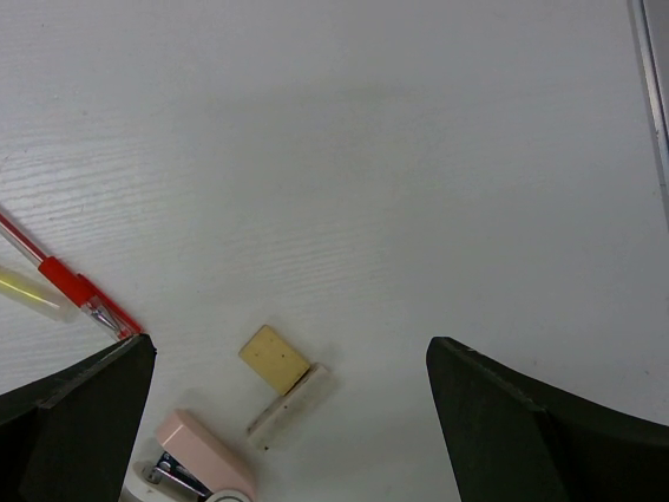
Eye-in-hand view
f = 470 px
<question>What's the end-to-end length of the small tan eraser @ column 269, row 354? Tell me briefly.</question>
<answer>Best guess, 3.2cm.</answer>
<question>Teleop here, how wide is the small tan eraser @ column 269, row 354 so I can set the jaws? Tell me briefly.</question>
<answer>roughly 2.1cm</answer>
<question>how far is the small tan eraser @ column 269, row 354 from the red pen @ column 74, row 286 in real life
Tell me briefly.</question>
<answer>Roughly 10.5cm.</answer>
